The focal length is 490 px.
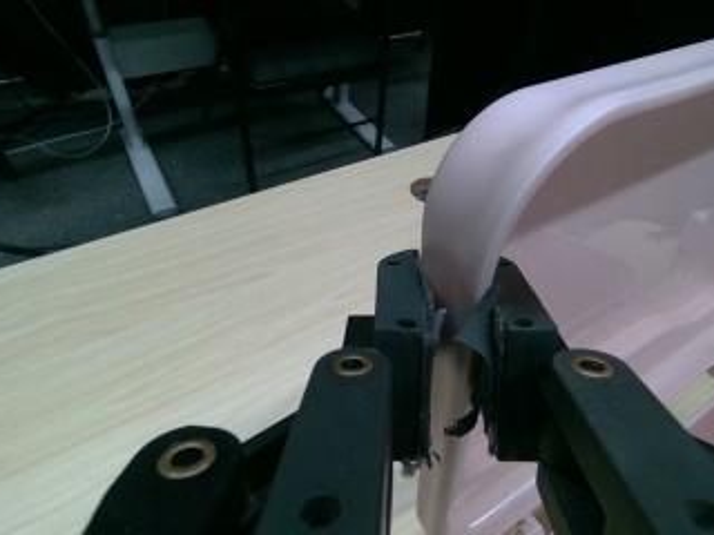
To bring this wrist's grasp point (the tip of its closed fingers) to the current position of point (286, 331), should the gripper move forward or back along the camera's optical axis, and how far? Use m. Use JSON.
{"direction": "forward", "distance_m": 0.280}

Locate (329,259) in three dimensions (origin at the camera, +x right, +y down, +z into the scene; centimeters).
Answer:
(-2.4, -0.7, 45.0)

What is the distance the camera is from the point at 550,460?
72mm

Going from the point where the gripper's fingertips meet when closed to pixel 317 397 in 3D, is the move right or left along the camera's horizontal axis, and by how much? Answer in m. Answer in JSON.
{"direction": "left", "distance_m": 0.025}

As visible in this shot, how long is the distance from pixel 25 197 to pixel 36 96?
0.60 meters

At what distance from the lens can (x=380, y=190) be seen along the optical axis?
1.732 ft

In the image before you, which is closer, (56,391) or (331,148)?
(56,391)

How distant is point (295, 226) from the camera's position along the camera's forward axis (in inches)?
19.02

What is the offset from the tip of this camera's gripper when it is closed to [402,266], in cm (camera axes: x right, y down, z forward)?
(-1.0, -0.8, -0.4)

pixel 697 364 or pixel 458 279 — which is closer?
pixel 458 279

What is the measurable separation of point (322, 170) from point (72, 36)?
0.94 meters

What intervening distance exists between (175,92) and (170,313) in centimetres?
176.2

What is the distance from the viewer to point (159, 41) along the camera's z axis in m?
1.49

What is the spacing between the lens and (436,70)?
4.046ft

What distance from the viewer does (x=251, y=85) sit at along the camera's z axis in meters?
1.21

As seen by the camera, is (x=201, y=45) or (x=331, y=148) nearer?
(x=201, y=45)

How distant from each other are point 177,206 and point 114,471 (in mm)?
1291

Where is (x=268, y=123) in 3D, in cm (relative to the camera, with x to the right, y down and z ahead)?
(-32.3, -53.7, 184.2)

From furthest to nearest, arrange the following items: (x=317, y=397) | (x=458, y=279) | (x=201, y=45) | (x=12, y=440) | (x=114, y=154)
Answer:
1. (x=114, y=154)
2. (x=201, y=45)
3. (x=12, y=440)
4. (x=458, y=279)
5. (x=317, y=397)

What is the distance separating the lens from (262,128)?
71.47 inches

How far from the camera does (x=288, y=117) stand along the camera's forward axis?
188.4 centimetres

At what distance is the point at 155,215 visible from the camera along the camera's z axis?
1.45 meters

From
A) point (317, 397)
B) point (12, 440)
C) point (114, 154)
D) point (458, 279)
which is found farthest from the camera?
point (114, 154)

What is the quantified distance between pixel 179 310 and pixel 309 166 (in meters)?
1.30

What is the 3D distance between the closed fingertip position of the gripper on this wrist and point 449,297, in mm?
18

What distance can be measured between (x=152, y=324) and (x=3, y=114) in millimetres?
1885

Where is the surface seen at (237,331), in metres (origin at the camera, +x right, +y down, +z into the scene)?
(-0.093, 0.050, 0.392)
